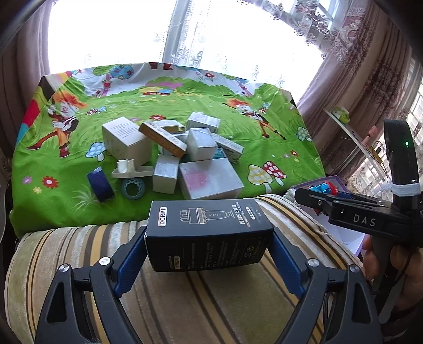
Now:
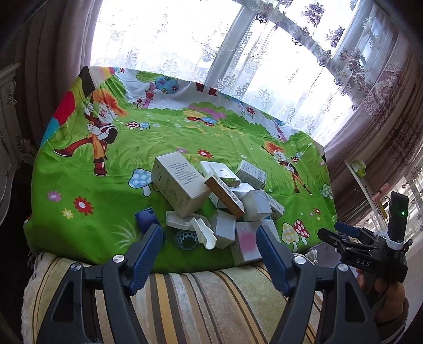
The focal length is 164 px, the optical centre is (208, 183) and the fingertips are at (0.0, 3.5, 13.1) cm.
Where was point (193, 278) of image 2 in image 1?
[135, 222]
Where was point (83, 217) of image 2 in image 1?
[50, 191]
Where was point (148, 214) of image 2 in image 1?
[97, 172]
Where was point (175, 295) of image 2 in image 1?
[108, 236]
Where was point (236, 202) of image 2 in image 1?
[174, 142]
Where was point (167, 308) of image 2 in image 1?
[98, 247]
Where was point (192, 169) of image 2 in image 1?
[133, 125]
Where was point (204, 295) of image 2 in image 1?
[137, 233]
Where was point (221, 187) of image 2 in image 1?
[155, 131]
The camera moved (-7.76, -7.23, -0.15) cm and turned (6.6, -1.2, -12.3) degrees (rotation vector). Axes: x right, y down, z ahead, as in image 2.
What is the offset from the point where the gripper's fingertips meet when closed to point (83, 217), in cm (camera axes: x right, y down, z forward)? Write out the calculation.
Same point in image 1: (50, 191)
Lens distortion: too large to triangulate
Estimated depth ≈ 18.0 cm
Right of the camera ≈ -17.9 cm
Down from the camera ≈ 5.0 cm
From the fingertips = (right, down, depth) − fingertips = (-17.9, 5.0, 18.0) − (0.0, 3.5, 13.1) = (-17.9, 1.5, 4.9) cm
Is that point where the fingertips would close? no
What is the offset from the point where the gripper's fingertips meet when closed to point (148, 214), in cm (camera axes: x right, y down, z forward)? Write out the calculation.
Same point in image 1: (97, 172)
Lens distortion: too large to triangulate
Estimated depth ≈ 21.6 cm
Right of the camera ≈ -8.4 cm
Down from the camera ≈ 4.4 cm
From the fingertips = (right, down, depth) − fingertips = (-8.4, 4.4, 21.6) − (0.0, 3.5, 13.1) = (-8.4, 0.9, 8.5) cm
Is that point where the fingertips would close? no
